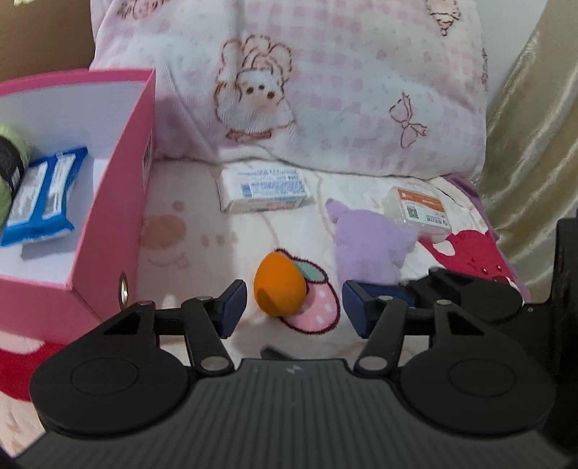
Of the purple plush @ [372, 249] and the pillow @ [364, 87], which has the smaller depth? The purple plush
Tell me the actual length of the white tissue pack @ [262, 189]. 8.8 centimeters
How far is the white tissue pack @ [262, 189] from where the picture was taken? 25.3 centimeters
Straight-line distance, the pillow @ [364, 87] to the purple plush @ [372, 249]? 19.6 centimeters
